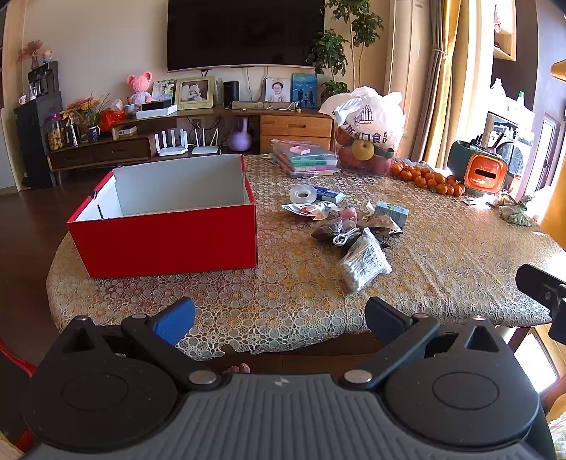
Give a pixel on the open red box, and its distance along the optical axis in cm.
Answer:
(166, 226), 32.1 cm

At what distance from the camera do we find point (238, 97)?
73.60 inches

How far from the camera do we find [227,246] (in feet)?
1.183

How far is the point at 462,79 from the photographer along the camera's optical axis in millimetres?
1218

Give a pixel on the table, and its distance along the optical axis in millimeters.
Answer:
(442, 247), 453 millimeters

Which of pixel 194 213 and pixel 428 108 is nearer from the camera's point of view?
pixel 194 213

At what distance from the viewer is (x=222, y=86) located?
6.026 feet

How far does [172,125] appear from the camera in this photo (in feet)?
5.991

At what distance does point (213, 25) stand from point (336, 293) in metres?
2.087

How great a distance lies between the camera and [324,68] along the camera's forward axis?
166.3 cm

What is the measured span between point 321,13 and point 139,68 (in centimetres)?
151.7

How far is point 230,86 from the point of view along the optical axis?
1.761 m

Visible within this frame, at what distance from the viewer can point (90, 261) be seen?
1.074 feet

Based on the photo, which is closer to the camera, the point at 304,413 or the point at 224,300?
the point at 304,413

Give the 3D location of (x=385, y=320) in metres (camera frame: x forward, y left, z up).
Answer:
(0.106, -0.046, -0.037)

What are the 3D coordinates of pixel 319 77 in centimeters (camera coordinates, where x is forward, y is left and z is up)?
(178.7, -30.5, 122.6)

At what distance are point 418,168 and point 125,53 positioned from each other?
2.333m

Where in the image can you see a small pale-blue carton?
[393, 212]

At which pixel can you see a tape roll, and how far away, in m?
(302, 194), 0.590 m

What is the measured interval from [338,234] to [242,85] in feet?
6.256

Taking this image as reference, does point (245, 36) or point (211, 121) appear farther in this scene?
point (211, 121)
